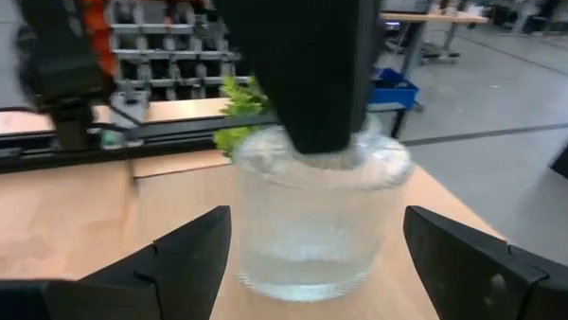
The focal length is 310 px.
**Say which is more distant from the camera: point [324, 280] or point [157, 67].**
I think point [157, 67].

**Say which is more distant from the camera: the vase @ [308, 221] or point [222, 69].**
I think point [222, 69].

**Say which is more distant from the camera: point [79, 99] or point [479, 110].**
I think point [479, 110].

